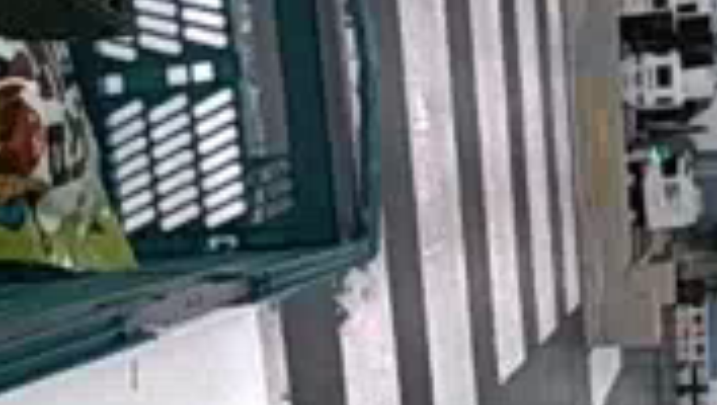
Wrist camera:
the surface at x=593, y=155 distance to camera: 6.82 metres
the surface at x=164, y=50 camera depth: 0.47 metres
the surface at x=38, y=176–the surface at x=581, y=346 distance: 6.18 metres
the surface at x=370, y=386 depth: 2.67 metres
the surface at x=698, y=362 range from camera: 12.30 metres
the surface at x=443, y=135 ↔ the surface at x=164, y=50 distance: 3.06 metres
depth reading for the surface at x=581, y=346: 6.19 metres
